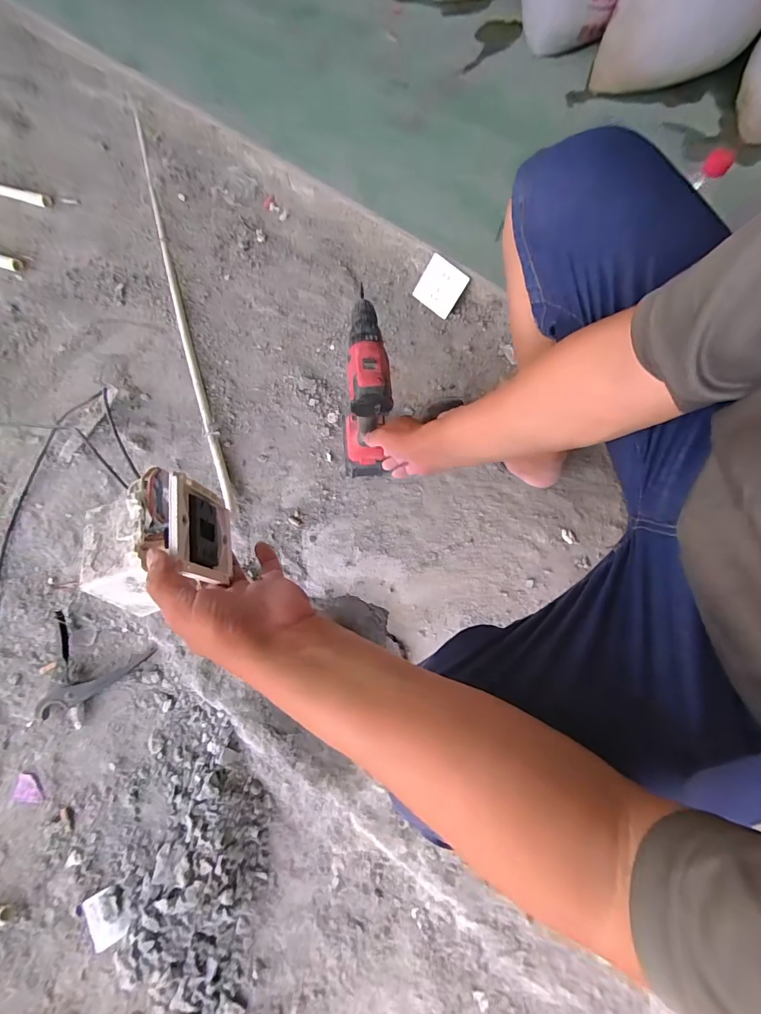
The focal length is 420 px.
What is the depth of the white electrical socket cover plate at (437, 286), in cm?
83.0
